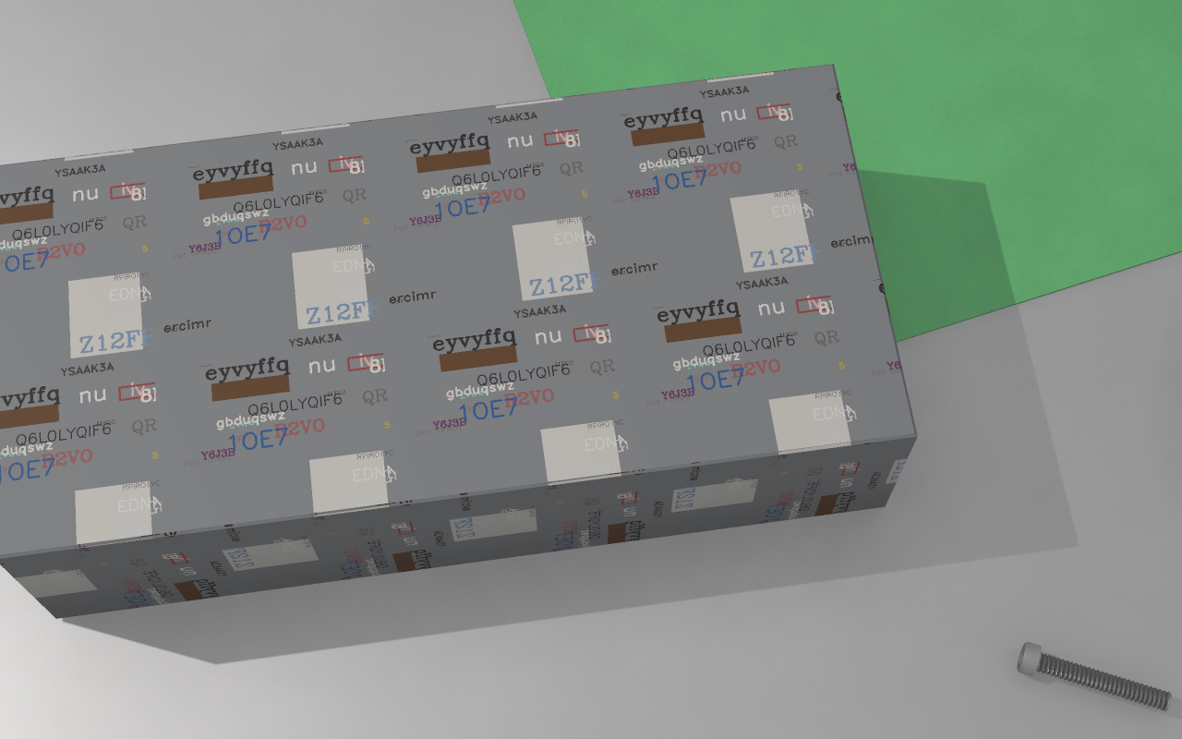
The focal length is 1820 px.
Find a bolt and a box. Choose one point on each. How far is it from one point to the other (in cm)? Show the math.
Bolt: at (1090, 677), depth ≈ 52.3 cm
Box: at (440, 341), depth ≈ 50.4 cm
Gap across the image ≈ 20.9 cm
Depth gap = 52.3 − 50.4 = 1.9 cm
Straight-line distance = √(gap across the image² + depth gap²) = √(20.9² + 1.9²) = 21.0 cm
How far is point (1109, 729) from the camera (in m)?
0.524
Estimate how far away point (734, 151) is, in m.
0.527
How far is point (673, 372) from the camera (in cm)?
50.0
